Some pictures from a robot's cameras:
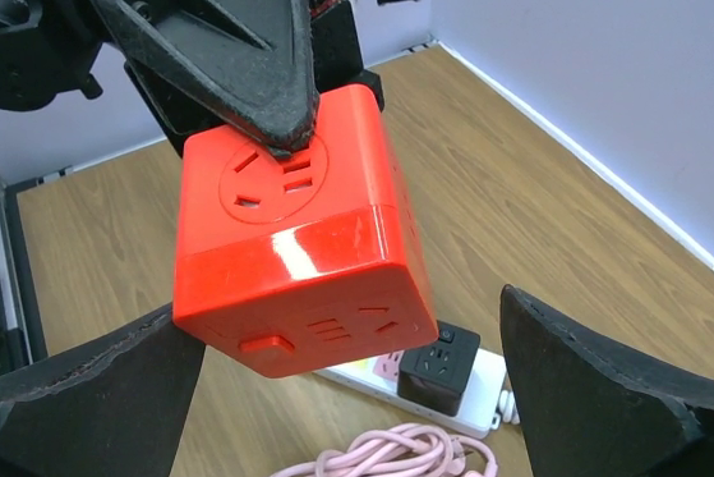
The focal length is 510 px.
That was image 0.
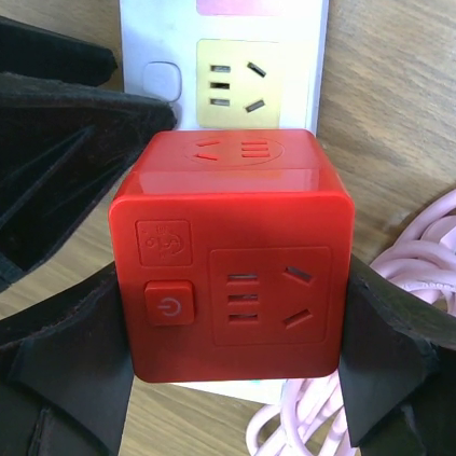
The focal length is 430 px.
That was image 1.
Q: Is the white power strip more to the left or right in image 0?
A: right
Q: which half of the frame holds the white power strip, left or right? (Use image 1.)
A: right
